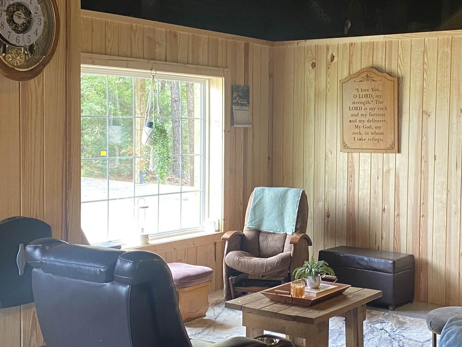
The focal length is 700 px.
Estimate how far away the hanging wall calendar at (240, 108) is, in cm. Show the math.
Endpoints: (240, 85), (241, 127)
True size ≈ 37.5 cm
Size in the image = sqrt((241 - 240)^2 + (127 - 85)^2) = 42 px
Depth = focal length * true size / size in the image = 700 * 37.5 / 42 = 625.0 cm
